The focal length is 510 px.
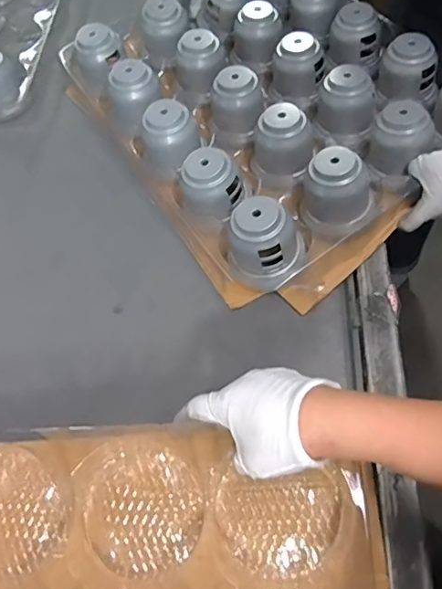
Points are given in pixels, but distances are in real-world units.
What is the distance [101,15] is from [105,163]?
52.1 cm

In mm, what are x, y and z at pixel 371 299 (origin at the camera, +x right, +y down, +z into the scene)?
(172, 5, 581)

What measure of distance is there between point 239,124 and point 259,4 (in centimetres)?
21.8

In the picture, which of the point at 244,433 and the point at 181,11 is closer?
the point at 244,433

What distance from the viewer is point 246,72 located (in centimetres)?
67.0

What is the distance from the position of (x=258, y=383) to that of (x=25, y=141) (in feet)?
1.910

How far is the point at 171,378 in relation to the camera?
0.571 m

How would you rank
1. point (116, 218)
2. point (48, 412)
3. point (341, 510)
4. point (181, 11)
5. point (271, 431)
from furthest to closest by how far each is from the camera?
point (181, 11), point (116, 218), point (48, 412), point (341, 510), point (271, 431)

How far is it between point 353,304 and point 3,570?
0.415m

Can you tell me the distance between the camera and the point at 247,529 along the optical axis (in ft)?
1.334

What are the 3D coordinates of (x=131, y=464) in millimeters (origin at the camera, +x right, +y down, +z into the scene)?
(-71, 136, 428)

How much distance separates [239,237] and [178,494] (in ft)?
0.856

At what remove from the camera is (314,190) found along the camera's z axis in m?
0.583

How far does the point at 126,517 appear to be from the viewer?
1.375ft

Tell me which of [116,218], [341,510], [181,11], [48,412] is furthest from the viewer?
[181,11]

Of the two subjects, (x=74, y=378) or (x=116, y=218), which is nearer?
(x=74, y=378)

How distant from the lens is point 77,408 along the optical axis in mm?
556

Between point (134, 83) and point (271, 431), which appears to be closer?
point (271, 431)

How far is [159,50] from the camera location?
0.796 metres

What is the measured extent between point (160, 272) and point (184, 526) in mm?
310

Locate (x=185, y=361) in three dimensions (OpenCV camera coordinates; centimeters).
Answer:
(-3.8, 7.3, 58.0)

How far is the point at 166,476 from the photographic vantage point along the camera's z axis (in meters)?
0.422

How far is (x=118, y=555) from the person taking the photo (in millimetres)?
412
